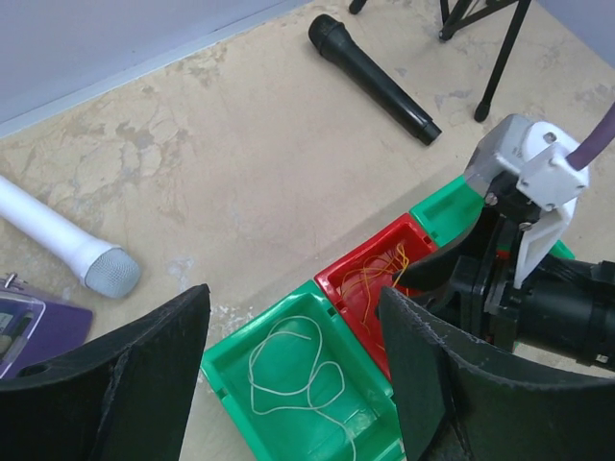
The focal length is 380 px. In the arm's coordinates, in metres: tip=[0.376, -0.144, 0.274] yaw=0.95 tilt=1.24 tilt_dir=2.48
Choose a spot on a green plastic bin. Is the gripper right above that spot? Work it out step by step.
Green plastic bin: at (284, 434)
Spot straight below the gripper: (273, 354)
Gap right in the picture ≈ 0.013 m
Gap up in the picture ≈ -0.073 m
Picture right, in the arm's axes = (cos(yaw), sin(yaw)) = (cos(0.95), sin(0.95)) = (0.582, 0.813)
Picture up, in the arm's axes = (-sin(yaw), cos(yaw)) = (-0.813, 0.582)
Move = gap right × picture right + gap up × picture up = 0.013 × (0.582, 0.813) + (-0.073) × (-0.813, 0.582) = (0.067, -0.032) m
New position = tip + move = (0.376, -0.144) + (0.067, -0.032) = (0.443, -0.176) m
Distance to move = √(0.067² + (-0.032)²) = 0.074 m
Lined up (within 0.02 m)? 0.074 ≥ 0.02, so no
